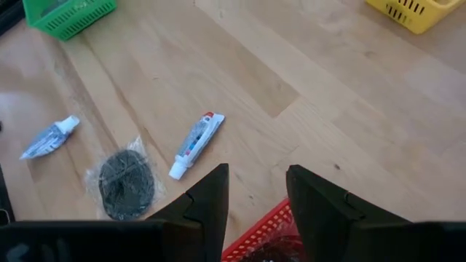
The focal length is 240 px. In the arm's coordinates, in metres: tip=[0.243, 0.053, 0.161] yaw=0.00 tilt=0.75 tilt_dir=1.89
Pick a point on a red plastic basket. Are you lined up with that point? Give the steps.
Red plastic basket: pixel (275, 225)
Where the gripper would land if lowered vertically: (286, 201)
Offset right in the image ≈ -0.010 m
Offset up in the image ≈ -0.026 m
Image right, in the arm's axes = (cos(yaw), sin(yaw)) = (cos(0.00), sin(0.00)) = (1.000, 0.000)
Image up, in the arm's axes = (-sin(yaw), cos(yaw)) = (0.000, 1.000)
Move = offset right × image right + offset up × image up = -0.010 × (1.000, 0.000) + (-0.026) × (0.000, 1.000) = (-0.010, -0.026) m
Target = tip + move = (0.243, 0.053) + (-0.010, -0.026) = (0.233, 0.027) m
Distance to move = √((-0.010)² + (-0.026)²) = 0.028 m
Lined up (within 0.02 m)? 0.028 ≥ 0.02, so no
